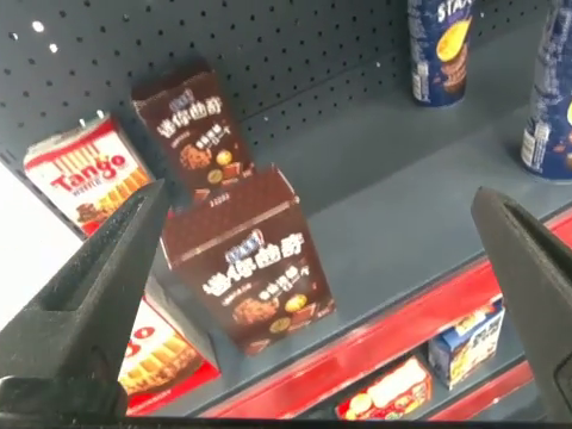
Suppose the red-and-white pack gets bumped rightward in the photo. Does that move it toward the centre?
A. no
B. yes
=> B
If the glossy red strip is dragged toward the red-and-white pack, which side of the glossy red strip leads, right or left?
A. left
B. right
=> A
